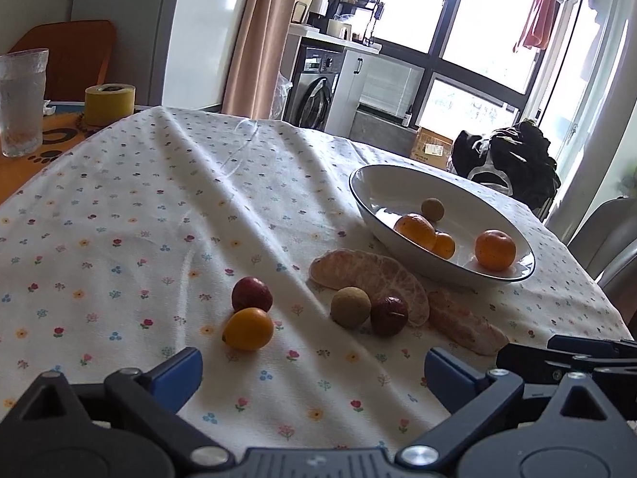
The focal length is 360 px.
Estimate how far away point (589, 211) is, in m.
1.087
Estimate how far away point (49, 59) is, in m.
0.735
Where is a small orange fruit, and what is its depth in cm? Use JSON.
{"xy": [493, 247], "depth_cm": 32.0}
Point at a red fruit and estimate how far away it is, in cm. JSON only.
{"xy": [250, 293], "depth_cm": 20.9}
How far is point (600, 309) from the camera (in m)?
0.354
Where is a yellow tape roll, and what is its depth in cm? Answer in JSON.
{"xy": [108, 102], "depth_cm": 40.9}
